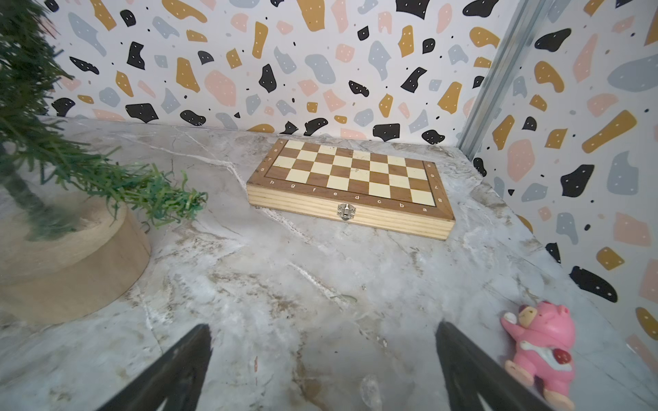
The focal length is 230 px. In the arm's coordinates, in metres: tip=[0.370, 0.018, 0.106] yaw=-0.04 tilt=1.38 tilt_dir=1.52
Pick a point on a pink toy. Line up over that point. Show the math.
Pink toy: pixel (542, 334)
Going straight down, the gripper lands at: (314, 406)
Error right in the picture: about 0.166 m
Error up in the picture: about 0.039 m
Picture right, in the arm's axes = (cos(yaw), sin(yaw)) = (cos(-0.04), sin(-0.04)) = (0.999, -0.040)
Picture up, in the arm's axes = (-sin(yaw), cos(yaw)) = (0.040, 0.999)
Move = error right * picture right + error up * picture up = 0.166 * (0.999, -0.040) + 0.039 * (0.040, 0.999) = (0.167, 0.032) m
Goal = tip + move = (0.370, 0.018) + (0.167, 0.032) = (0.537, 0.050) m
Length of the move = sqrt(0.167^2 + 0.032^2) = 0.170 m
Lined up before the move (within 0.02 m)? 0.170 >= 0.02, so no
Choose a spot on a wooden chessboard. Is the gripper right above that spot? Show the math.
Wooden chessboard: pixel (309, 177)
Going straight down, the gripper lands at: (314, 406)
Error right in the picture: about -0.017 m
Error up in the picture: about 0.203 m
Picture right, in the arm's axes = (cos(yaw), sin(yaw)) = (cos(-0.04), sin(-0.04)) = (0.999, -0.040)
Picture up, in the arm's axes = (-sin(yaw), cos(yaw)) = (0.040, 0.999)
Move = error right * picture right + error up * picture up = -0.017 * (0.999, -0.040) + 0.203 * (0.040, 0.999) = (-0.009, 0.203) m
Goal = tip + move = (0.370, 0.018) + (-0.009, 0.203) = (0.361, 0.221) m
Length of the move = sqrt((-0.009)^2 + 0.203^2) = 0.203 m
Lined up (within 0.02 m)? 0.203 >= 0.02, so no
